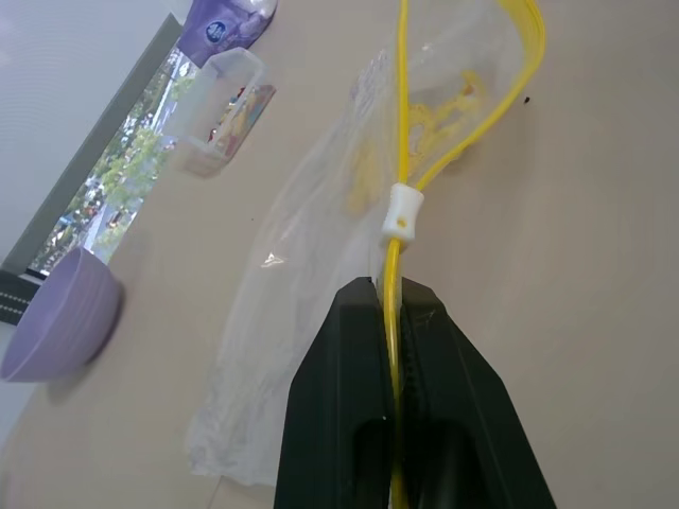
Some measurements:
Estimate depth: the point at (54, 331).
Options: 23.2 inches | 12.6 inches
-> 12.6 inches
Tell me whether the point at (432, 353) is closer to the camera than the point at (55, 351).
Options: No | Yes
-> Yes
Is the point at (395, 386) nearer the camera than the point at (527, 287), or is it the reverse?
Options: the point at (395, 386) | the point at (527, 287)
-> the point at (395, 386)
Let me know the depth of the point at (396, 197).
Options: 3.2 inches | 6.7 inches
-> 3.2 inches
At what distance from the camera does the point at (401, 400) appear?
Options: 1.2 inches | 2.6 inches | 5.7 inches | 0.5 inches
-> 2.6 inches
